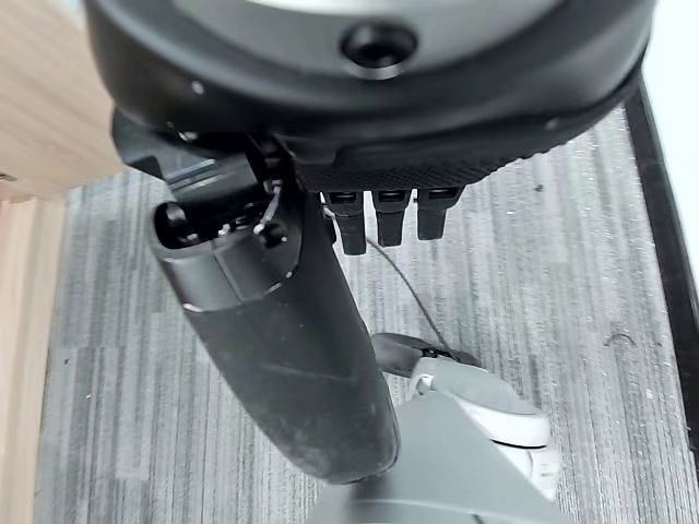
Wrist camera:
Depth check: is the spot at pixel (355, 477) in front of the spot at pixel (129, 498) from the camera's point of view?
a) Yes
b) No
=> a
Is the camera more than 6.3 centimetres away from the spot at pixel (251, 34)?
a) Yes
b) No
=> b
Given the spot at pixel (559, 424) and the spot at pixel (36, 294), return the one farther from the camera.
a) the spot at pixel (36, 294)
b) the spot at pixel (559, 424)
=> a
Camera-to-spot at pixel (104, 329) range?
a) 75 centimetres
b) 39 centimetres
=> a
Looking at this photo, what's the depth of the spot at pixel (551, 423)?
a) 105 centimetres
b) 52 centimetres
=> b
